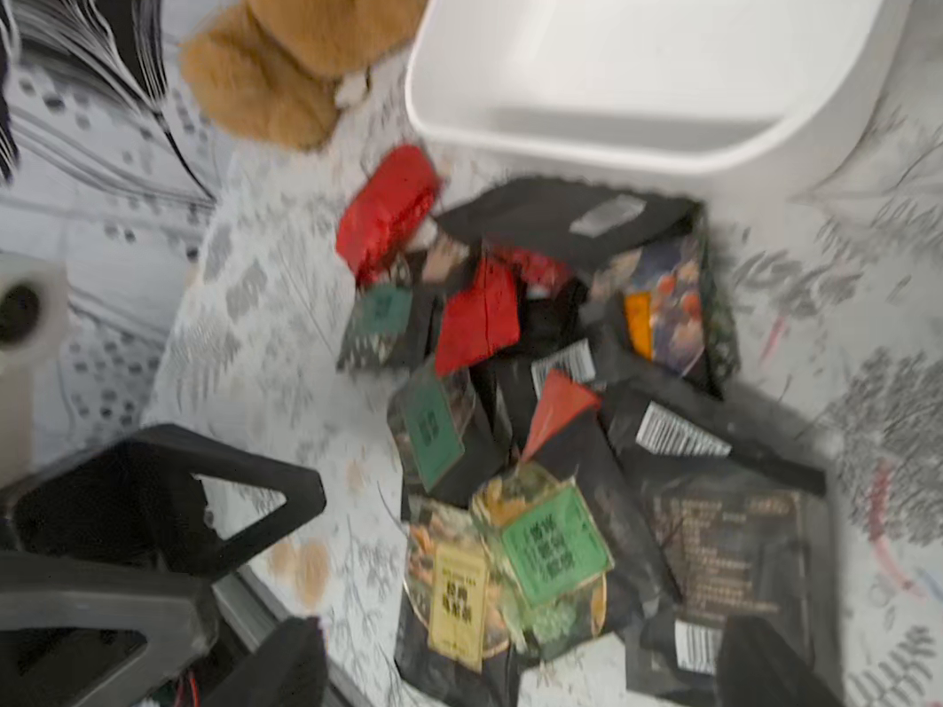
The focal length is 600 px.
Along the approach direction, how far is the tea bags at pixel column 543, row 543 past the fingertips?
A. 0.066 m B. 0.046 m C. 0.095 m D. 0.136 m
D
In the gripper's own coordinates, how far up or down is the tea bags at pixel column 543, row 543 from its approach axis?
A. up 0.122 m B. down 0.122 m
B
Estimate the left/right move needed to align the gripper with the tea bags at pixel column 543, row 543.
right 0.009 m
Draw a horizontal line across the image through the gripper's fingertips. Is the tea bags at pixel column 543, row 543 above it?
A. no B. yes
B
